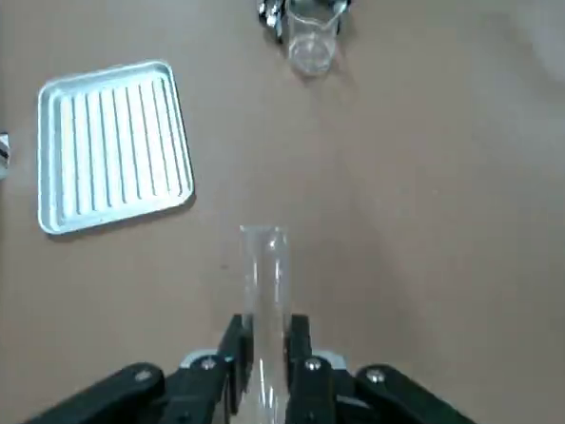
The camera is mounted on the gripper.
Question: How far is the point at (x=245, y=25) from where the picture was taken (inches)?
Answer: 24.7 inches

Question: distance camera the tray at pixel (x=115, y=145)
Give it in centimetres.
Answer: 52.5 centimetres

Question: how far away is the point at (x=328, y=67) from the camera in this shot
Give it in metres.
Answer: 0.588 metres

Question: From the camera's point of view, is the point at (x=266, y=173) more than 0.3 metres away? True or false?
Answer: true

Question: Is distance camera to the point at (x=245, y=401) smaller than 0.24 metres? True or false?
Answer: true

